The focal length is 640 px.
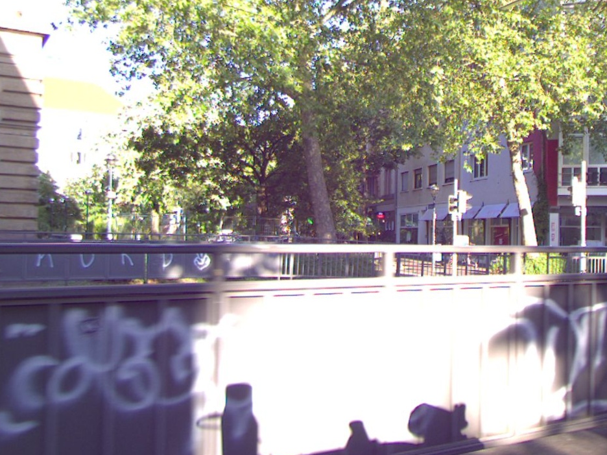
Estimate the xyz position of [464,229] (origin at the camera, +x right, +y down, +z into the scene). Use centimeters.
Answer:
(998, 12, 3891)

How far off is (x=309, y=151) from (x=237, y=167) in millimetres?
12408

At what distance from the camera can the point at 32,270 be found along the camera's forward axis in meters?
11.9

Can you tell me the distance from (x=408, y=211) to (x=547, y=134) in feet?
60.0

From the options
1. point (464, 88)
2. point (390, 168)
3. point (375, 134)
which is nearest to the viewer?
point (464, 88)

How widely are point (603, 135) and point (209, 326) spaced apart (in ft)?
78.4

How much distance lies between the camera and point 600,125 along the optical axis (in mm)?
27536

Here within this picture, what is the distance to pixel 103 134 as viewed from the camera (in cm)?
6888

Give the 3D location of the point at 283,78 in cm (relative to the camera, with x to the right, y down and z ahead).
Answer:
(-54, -395, 1771)

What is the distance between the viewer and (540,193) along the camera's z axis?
1197 inches

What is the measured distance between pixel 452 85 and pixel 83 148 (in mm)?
54559

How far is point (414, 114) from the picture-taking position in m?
19.7

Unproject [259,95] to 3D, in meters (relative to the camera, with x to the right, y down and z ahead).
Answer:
(-1.86, -5.55, 28.09)

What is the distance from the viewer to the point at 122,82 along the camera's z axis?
79.2ft

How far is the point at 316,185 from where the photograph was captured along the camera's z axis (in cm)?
2065

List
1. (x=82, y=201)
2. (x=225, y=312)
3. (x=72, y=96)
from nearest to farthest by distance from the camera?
(x=225, y=312) → (x=82, y=201) → (x=72, y=96)

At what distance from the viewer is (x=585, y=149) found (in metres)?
28.8

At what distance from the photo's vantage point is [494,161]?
34951 mm

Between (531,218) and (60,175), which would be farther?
(60,175)

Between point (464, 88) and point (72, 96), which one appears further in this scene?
point (72, 96)

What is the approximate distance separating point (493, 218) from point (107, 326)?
112ft

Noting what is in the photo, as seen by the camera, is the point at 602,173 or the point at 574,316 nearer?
the point at 574,316

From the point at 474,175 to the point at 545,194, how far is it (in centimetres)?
730
